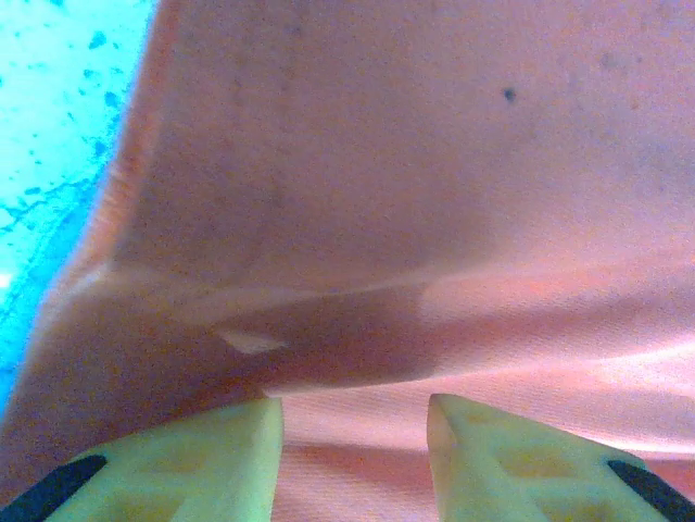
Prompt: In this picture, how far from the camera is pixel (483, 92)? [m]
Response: I'd estimate 0.080 m.

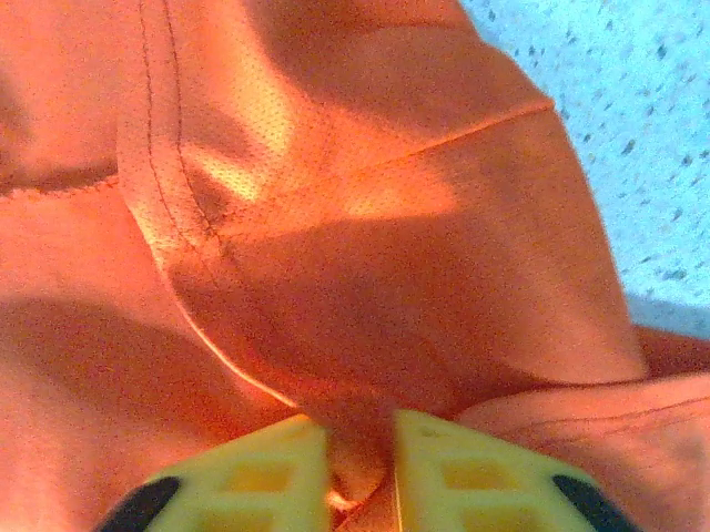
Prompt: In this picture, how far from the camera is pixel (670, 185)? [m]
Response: I'd estimate 0.145 m.

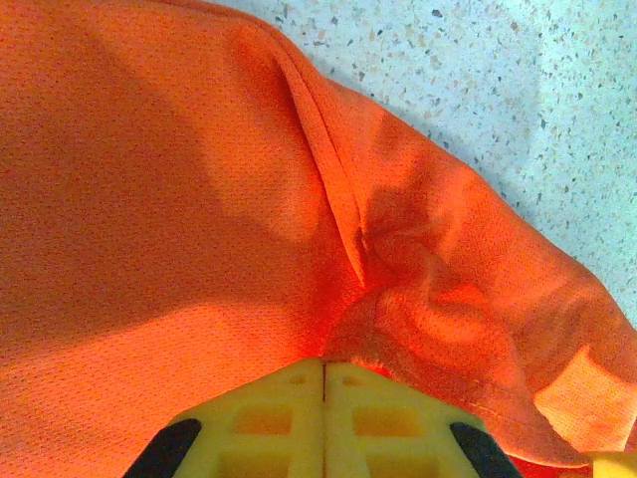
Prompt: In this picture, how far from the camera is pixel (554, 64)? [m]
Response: I'd estimate 0.162 m.

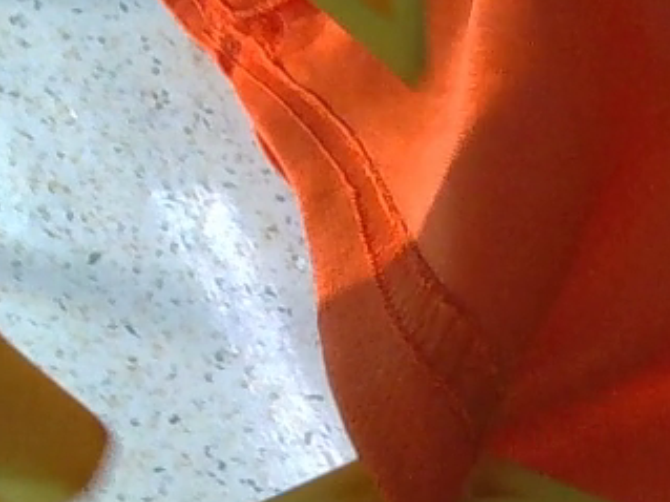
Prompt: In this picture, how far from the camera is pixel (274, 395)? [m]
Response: I'd estimate 0.257 m.

